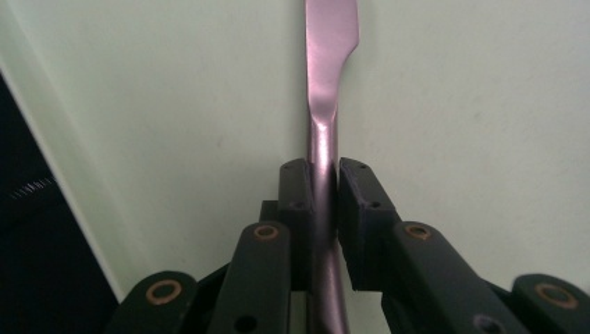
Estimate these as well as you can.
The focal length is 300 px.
- viewer distance to the tray at pixel (173, 105): 5 in
- line length the point at (142, 238) to the tray at pixel (173, 105): 2 in
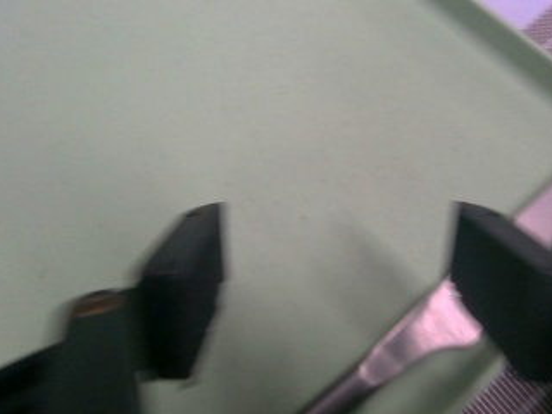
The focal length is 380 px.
- viewer distance to the metal utensil at pixel (420, 332): 5 in
- line length the point at (461, 187) to the metal utensil at pixel (420, 332): 2 in
